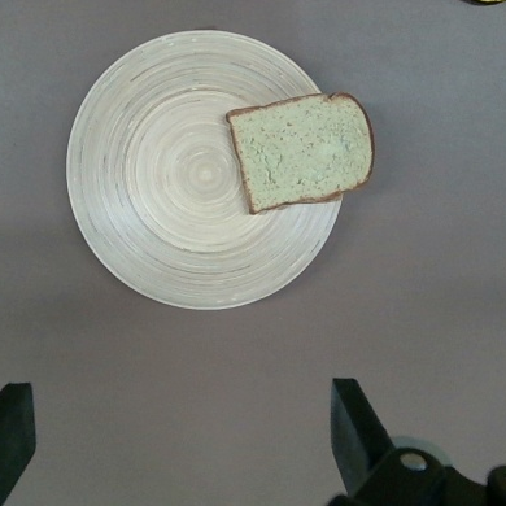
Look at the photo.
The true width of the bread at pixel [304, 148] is 14 cm.
